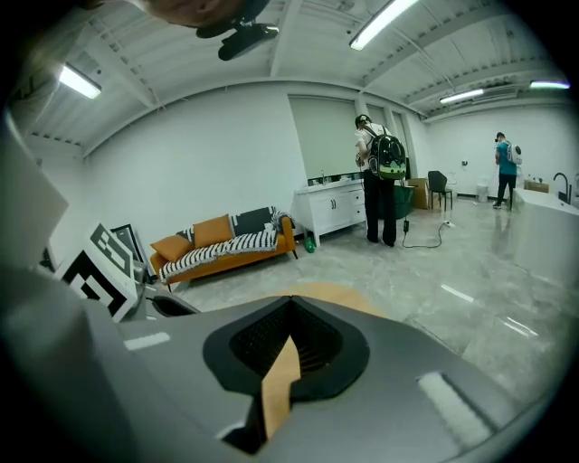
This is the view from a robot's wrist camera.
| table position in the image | (327, 292) |
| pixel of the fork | Fork not visible |
